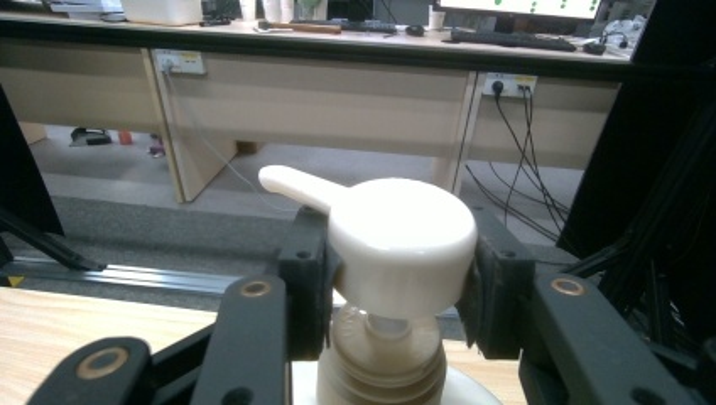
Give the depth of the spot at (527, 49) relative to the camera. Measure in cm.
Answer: 128 cm
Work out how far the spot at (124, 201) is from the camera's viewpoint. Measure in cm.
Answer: 165 cm
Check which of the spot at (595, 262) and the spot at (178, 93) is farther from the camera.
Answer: The spot at (178, 93)
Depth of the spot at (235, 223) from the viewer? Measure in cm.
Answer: 157 cm
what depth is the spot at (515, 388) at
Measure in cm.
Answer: 32 cm
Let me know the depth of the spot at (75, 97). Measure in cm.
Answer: 146 cm
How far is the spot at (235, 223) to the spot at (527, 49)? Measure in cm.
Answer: 131 cm
